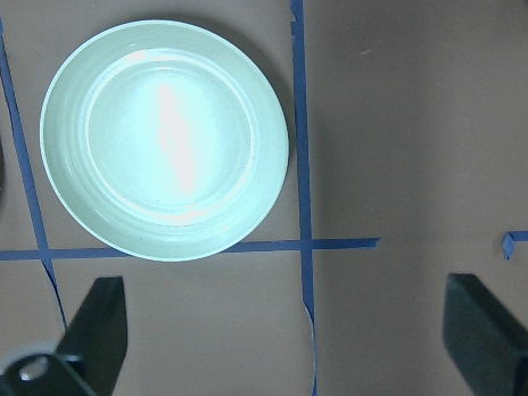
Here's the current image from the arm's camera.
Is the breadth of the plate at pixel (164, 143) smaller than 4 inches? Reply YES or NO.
NO
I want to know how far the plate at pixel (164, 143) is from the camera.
approx. 17.1 inches
